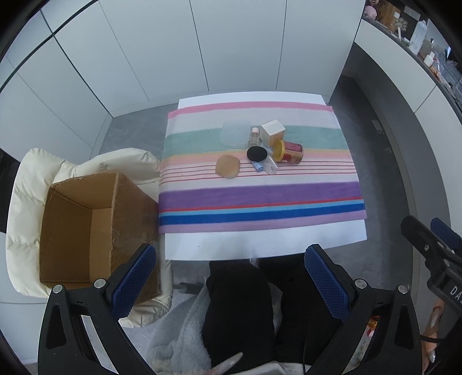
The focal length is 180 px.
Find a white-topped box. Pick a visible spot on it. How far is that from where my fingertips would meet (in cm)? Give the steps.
Where the fingertips would meet: at (229, 241), depth ≈ 13.1 cm
White-topped box: at (273, 131), depth ≈ 41.6 cm
Forward = object depth - fingertip depth = 41.6 - 13.1 = 28.5 cm
Right of the fingertips ≈ 10.9 cm
Down from the fingertips ≈ -19.3 cm
Total distance = sqrt(forward^2 + right^2 + down^2) = sqrt(28.5^2 + 10.9^2 + (-19.3)^2) = 36.1 cm
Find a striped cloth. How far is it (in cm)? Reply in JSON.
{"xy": [260, 199], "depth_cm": 43.7}
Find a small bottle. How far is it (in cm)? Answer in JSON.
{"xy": [255, 135], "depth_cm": 47.3}
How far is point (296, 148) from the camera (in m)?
0.413
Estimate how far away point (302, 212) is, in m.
0.419
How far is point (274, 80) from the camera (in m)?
0.973
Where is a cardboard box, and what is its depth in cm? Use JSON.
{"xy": [86, 224], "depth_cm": 45.7}
